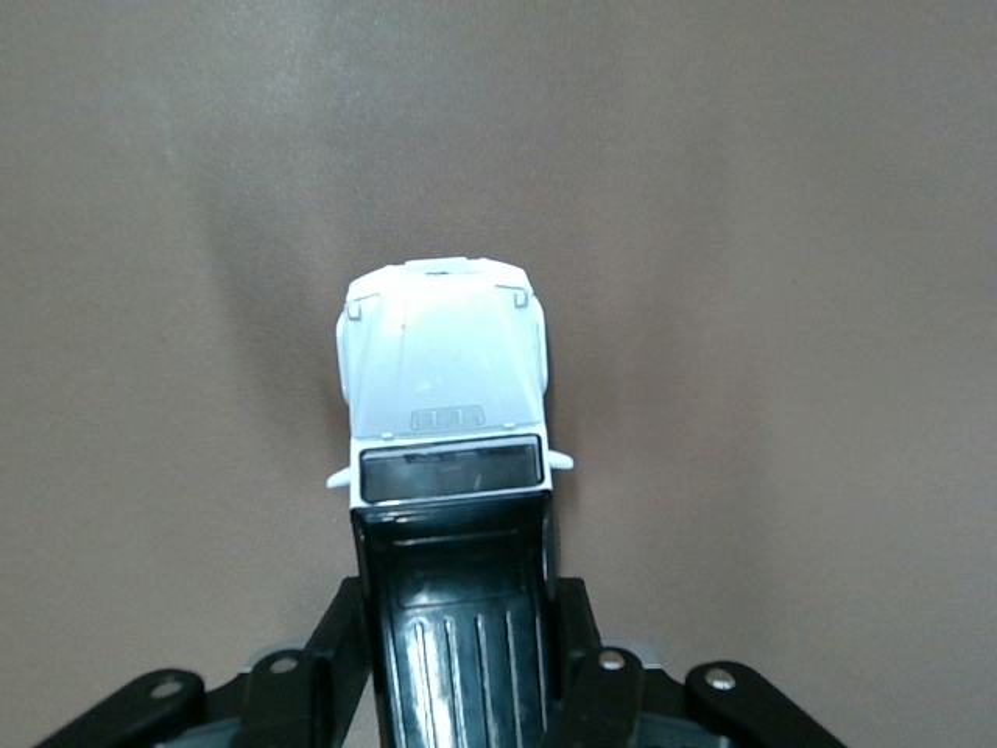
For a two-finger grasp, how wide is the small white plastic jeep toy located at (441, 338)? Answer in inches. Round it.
I'd put it at 2 in.
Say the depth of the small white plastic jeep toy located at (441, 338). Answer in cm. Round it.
Around 15 cm.
